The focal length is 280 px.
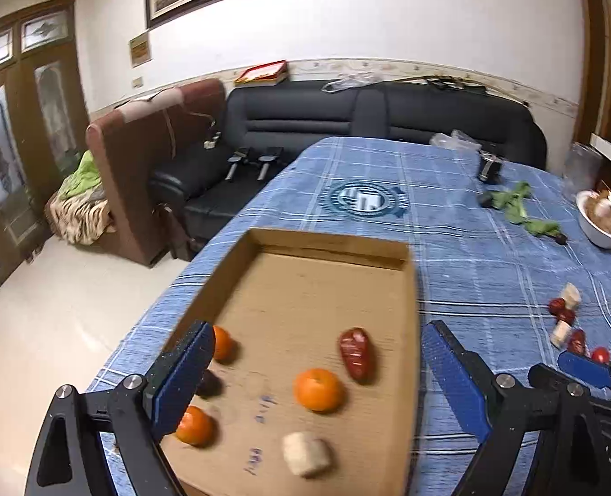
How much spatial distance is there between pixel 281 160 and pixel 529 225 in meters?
1.185

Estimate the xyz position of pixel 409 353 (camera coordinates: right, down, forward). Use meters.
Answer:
(0.086, 0.088, 0.208)

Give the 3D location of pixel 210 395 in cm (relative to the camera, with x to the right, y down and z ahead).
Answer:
(-8.4, 12.8, 20.6)

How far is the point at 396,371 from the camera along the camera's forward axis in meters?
0.216

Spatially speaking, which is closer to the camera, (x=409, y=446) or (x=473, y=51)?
(x=409, y=446)

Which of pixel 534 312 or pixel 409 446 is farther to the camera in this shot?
pixel 534 312

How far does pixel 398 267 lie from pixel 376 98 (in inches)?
46.65

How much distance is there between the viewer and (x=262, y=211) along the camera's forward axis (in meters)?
0.430

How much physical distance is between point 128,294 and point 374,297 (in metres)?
1.525

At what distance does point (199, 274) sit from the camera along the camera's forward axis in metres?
0.326

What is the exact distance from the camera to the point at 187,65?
5.256 feet

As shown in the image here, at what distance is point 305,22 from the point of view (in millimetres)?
1228

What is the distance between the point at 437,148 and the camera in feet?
2.108

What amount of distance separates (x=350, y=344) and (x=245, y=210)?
300 millimetres

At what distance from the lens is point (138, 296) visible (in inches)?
52.01

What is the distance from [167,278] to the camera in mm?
1420

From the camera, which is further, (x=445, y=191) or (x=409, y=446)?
(x=445, y=191)

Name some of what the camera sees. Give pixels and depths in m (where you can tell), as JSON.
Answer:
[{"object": "black sofa", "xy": [366, 122], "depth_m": 1.245}, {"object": "shallow cardboard tray", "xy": [404, 298]}, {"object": "pale chunk", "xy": [307, 460], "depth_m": 0.142}, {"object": "red date", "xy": [357, 354], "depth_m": 0.208}]
